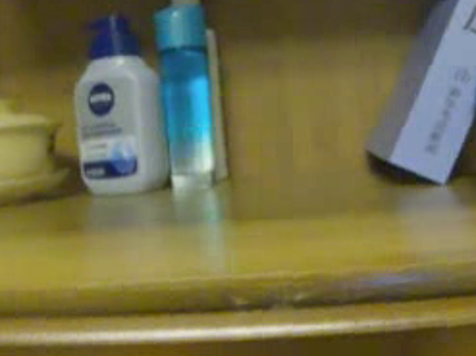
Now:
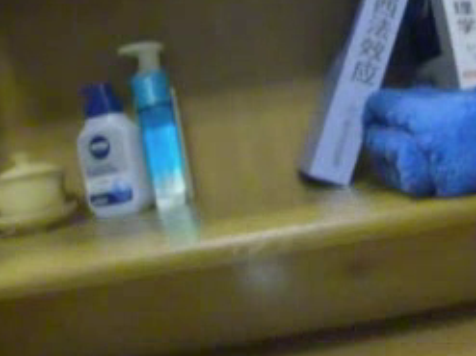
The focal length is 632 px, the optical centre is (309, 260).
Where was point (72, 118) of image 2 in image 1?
[75, 60]
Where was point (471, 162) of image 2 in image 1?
out of view
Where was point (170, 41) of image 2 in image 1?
out of view
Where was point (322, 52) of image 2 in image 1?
out of view
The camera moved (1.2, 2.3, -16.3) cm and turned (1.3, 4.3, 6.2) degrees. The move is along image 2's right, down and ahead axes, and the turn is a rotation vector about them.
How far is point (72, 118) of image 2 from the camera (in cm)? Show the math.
Same point in image 1: (75, 60)
Lens distortion: too large to triangulate
Depth ≈ 62.6 cm
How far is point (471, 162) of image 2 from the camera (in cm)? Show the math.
Same point in image 1: out of view, so can't triangulate
Depth ≈ 31.2 cm
